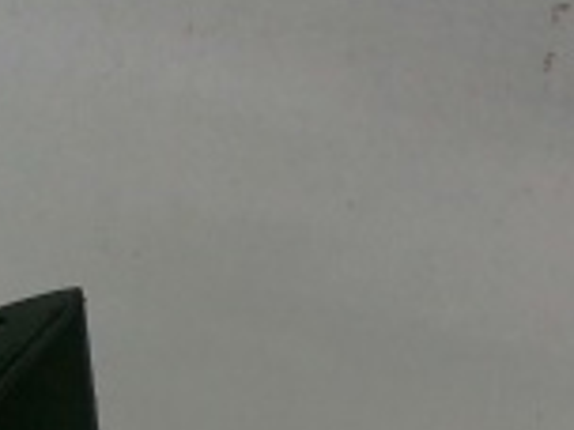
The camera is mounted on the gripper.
**Question:** Estimate the true distance between pixel (130,35) and pixel (43,416). (Unit: centimeters) No need to be exact. Say it as you would aloud.
**Answer:** fourteen centimetres

**Question:** Find the real distance, not the image one, between pixel (507,118) and pixel (405,341). (Unit: centimeters) No need to be exact. Say it as you would aloud.
**Answer:** six centimetres

**Question:** Let me know the depth of pixel (507,118). (Unit: centimeters) No need to be exact. Say it as you would aloud.
**Answer:** nineteen centimetres

**Question:** How much distance separates the camera from pixel (500,307)? (Unit: centimeters) No need to be exact. Say it as you would aloud.
**Answer:** nineteen centimetres

